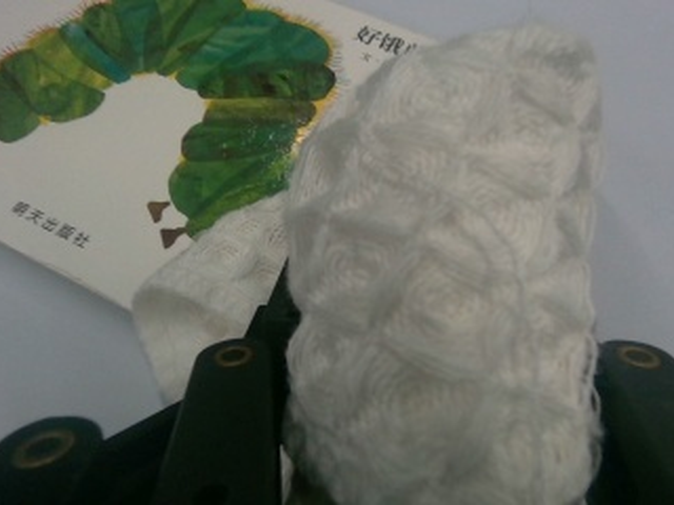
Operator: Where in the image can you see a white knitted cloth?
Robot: (441, 285)
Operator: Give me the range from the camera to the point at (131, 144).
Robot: 14.3 centimeters
